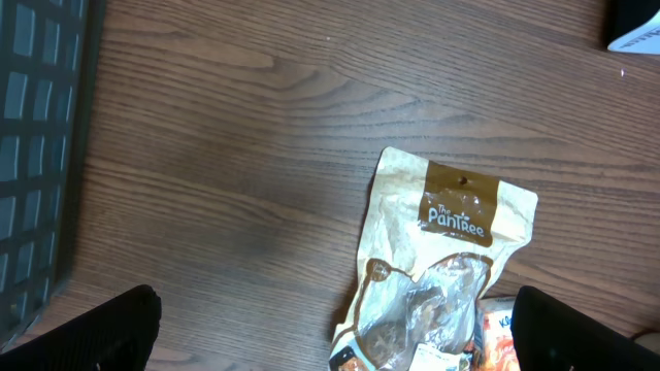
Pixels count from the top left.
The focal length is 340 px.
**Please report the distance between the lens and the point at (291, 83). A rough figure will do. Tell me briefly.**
Around 290 mm.

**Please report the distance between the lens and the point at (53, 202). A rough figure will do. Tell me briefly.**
Around 242 mm.

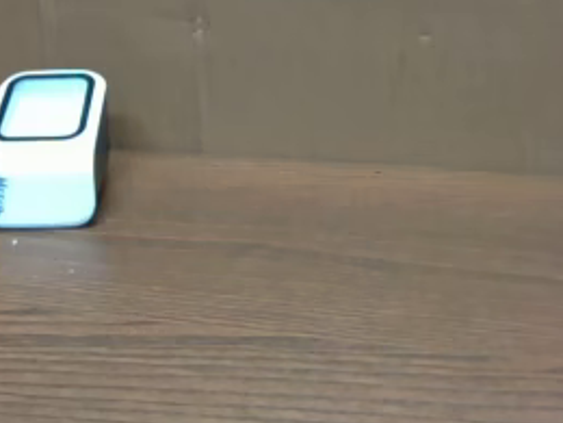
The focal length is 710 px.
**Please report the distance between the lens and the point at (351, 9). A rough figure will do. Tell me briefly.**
Around 573 mm.

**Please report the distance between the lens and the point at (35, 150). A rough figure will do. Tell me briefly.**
Around 503 mm.

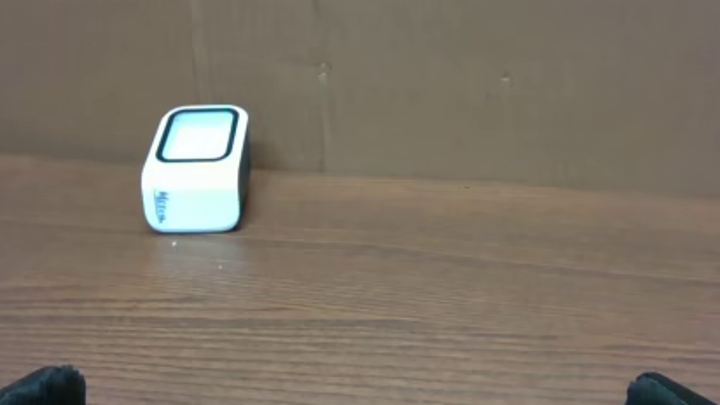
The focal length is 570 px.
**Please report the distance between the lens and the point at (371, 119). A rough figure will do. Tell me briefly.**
Around 620 mm.

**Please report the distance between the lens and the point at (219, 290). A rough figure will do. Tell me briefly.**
Around 449 mm.

